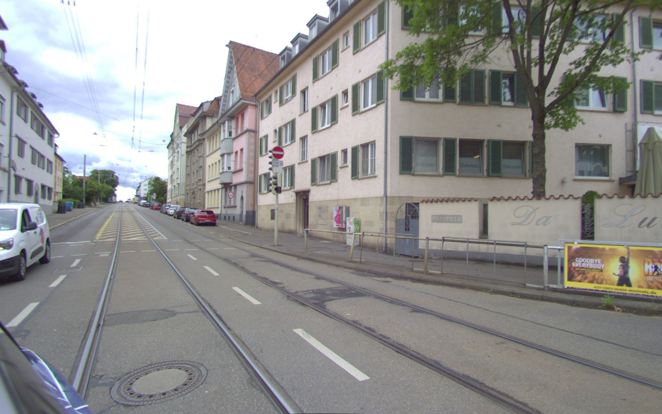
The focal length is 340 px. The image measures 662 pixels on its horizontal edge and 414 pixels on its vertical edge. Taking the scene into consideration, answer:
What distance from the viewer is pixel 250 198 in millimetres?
30827

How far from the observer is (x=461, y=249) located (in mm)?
11342

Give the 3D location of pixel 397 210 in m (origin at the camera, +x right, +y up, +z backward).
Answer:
(2.89, -0.19, -13.94)

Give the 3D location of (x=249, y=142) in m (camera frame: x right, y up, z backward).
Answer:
(-6.89, 5.56, -30.89)

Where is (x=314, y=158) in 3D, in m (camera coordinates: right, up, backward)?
(-0.67, 2.64, -19.68)

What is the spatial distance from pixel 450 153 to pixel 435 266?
19.0 feet

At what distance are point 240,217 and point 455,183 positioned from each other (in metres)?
22.3

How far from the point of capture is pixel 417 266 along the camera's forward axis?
10283mm

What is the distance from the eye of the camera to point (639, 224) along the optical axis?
8.24m

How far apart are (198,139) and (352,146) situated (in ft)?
137

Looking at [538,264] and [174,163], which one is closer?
[538,264]

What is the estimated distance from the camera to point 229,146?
114ft

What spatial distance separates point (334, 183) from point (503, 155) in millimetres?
7742

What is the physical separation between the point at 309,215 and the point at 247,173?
12903 mm

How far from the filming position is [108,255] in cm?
1268

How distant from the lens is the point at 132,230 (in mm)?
25577

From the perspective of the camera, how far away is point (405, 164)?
14.0m

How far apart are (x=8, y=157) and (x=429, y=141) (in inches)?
1133

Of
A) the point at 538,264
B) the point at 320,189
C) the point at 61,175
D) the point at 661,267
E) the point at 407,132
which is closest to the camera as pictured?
the point at 661,267

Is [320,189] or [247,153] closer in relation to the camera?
[320,189]

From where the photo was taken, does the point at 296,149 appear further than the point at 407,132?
Yes

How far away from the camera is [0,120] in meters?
23.4

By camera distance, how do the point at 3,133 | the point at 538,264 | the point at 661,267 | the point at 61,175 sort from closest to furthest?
the point at 661,267
the point at 538,264
the point at 3,133
the point at 61,175
